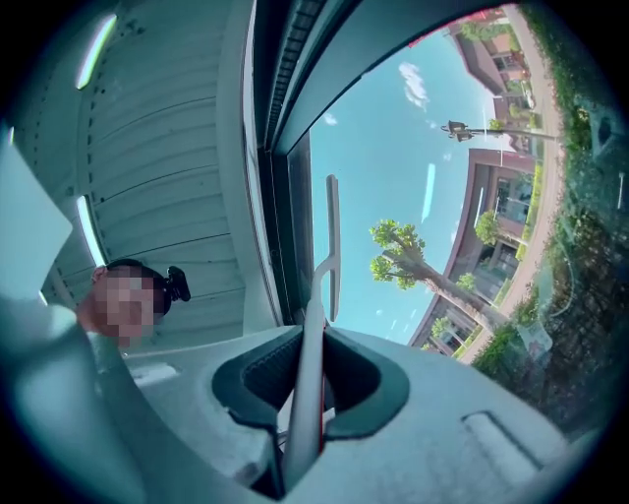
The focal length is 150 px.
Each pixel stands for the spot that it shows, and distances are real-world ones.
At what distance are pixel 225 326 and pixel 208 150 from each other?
2161mm

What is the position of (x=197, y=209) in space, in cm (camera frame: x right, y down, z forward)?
(-115.7, -44.2, 120.8)

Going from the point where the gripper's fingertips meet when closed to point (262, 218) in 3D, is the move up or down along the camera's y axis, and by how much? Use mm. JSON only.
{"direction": "up", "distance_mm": 189}

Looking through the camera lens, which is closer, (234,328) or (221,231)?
(221,231)

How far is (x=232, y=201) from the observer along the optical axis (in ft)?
3.923

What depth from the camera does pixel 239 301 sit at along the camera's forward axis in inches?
69.14

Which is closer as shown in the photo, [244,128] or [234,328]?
[244,128]

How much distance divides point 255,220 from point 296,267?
0.267 meters

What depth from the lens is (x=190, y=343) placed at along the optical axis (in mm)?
1732

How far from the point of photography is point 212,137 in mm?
1003

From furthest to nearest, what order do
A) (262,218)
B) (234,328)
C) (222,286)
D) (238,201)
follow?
(234,328) > (222,286) > (238,201) > (262,218)

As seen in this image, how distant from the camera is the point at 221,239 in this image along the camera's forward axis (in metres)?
1.409

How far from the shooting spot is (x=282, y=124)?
23.0 cm

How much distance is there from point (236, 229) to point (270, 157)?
1.070 m

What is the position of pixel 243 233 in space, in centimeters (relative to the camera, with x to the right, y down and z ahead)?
(-66.8, -19.1, 130.2)

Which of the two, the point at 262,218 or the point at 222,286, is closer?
the point at 262,218

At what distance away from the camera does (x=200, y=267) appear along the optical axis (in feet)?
4.679

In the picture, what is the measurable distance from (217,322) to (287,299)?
70.81 inches

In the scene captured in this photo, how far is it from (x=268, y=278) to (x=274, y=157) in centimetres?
46.5

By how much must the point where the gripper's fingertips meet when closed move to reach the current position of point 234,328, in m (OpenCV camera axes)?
(-1.169, 1.022, 1.788)

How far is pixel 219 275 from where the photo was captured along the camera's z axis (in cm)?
154.1

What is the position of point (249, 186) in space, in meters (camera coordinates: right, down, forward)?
(-0.225, -0.231, 0.459)

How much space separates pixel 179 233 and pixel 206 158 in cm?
79.6

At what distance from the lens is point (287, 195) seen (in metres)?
0.523

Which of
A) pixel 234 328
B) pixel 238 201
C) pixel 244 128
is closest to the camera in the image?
pixel 244 128

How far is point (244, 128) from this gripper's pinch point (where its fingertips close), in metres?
0.563
